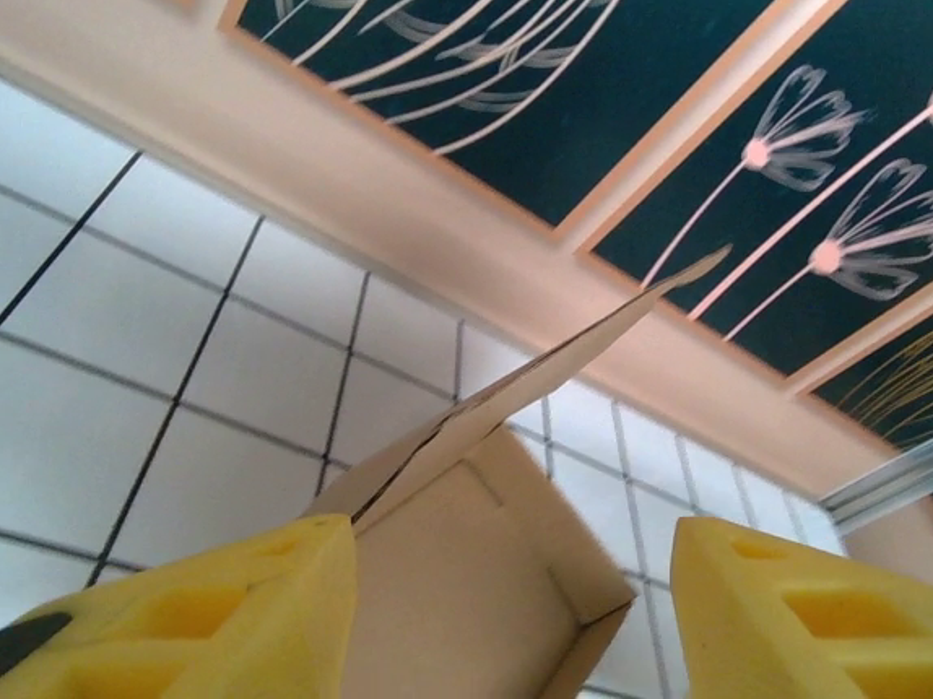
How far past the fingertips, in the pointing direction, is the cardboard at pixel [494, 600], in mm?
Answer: That'd be 238 mm.
